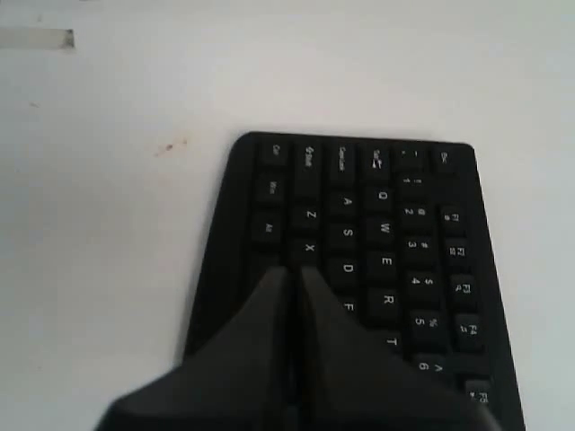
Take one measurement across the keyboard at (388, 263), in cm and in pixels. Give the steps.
Real size ≈ 14.7 cm
Endpoints: (212, 222), (498, 290)
Size in the image = √((498 - 212)² + (290 - 222)²) = 294 px
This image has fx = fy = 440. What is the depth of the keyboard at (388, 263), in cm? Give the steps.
Depth = focal length · real size / size in the image = 440 · 14.7 / 294 = 22.0 cm
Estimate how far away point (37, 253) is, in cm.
23.3
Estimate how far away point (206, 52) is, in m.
0.31
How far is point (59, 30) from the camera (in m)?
0.31
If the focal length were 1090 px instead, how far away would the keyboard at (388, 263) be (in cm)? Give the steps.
Depth = focal length · real size / size in the image = 1090 · 14.7 / 294 = 54.5 cm
